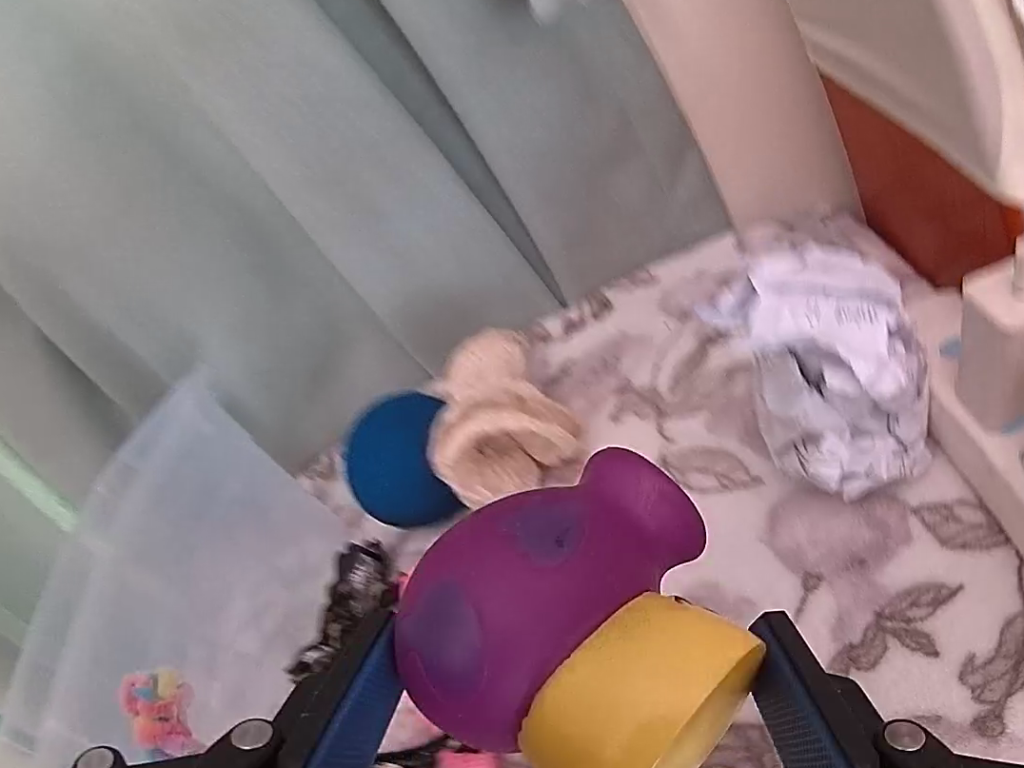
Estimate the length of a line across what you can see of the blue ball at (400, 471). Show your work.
Real size ≈ 7.4 cm
Edges: (387, 398), (410, 527)
Size in pixels = sqrt((410 - 387)^2 + (527 - 398)^2) = 131 px
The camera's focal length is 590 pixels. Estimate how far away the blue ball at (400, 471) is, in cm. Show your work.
Depth = focal length * real size / size in pixels = 590 * 7.4 / 131 = 33.3 cm
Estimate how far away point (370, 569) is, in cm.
33.3
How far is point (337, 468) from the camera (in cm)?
46.0
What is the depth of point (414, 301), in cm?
36.7
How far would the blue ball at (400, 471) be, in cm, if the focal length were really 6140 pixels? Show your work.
Depth = focal length * real size / size in pixels = 6140 * 7.4 / 131 = 346.8 cm
